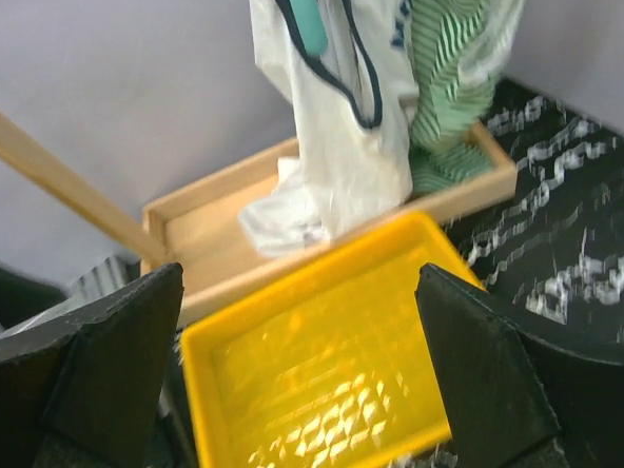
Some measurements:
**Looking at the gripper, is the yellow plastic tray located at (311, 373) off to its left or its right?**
right

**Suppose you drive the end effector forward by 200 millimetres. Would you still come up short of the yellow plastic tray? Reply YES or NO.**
NO

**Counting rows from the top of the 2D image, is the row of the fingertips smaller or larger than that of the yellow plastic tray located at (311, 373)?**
smaller

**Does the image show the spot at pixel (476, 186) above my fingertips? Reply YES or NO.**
YES

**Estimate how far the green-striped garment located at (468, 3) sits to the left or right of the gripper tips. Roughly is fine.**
156 millimetres to the right

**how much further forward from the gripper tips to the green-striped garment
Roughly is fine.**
approx. 308 millimetres

